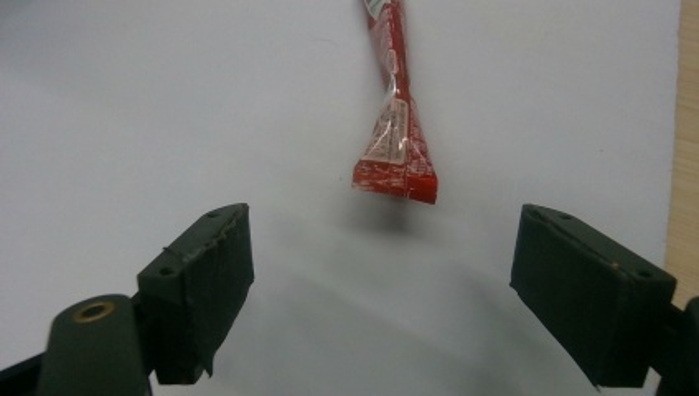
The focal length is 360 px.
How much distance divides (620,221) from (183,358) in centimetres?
14.8

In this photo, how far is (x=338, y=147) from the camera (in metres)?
0.149

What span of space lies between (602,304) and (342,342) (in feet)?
0.236

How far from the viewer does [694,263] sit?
0.123 meters

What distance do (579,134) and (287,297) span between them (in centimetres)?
13.7

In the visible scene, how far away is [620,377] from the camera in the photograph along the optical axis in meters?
0.066

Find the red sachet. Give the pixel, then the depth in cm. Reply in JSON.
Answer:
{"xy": [396, 155], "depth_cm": 11.7}

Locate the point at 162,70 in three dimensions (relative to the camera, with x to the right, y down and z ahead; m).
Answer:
(-0.092, -0.063, 0.175)

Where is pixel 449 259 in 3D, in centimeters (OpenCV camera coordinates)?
(3.5, 2.2, 12.5)

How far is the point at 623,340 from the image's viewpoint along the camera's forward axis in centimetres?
6.4

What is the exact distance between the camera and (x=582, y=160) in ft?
0.476

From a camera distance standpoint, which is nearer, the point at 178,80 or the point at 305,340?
the point at 305,340

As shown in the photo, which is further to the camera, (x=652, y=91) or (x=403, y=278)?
(x=652, y=91)

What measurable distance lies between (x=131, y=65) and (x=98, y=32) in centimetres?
3.9

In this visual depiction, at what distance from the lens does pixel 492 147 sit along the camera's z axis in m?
0.149

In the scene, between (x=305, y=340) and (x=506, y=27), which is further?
(x=506, y=27)

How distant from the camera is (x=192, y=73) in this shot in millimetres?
173

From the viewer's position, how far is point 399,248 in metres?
0.127
